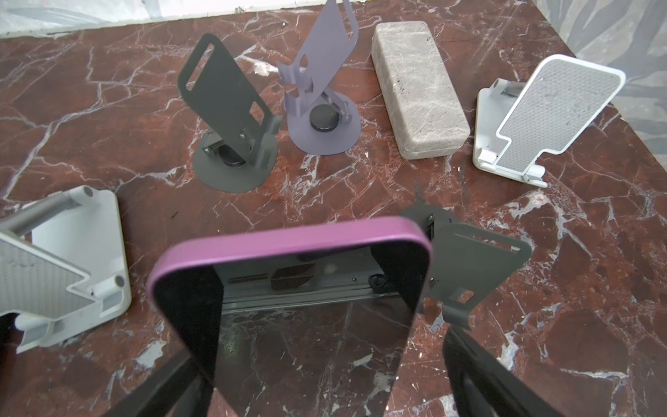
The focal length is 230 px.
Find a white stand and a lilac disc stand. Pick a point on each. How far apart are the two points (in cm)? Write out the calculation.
White stand: at (531, 119), depth ≈ 21.2 cm
Lilac disc stand: at (327, 47), depth ≈ 18.3 cm
Difference across the image ≈ 19.0 cm
Depth difference = 21.2 − 18.3 = 2.9 cm
Straight-line distance = √(difference across the image² + depth difference²) = √(19.0² + 2.9²) = 19.2 cm
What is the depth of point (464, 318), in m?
0.188
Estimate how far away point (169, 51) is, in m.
0.288
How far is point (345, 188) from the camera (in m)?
0.240
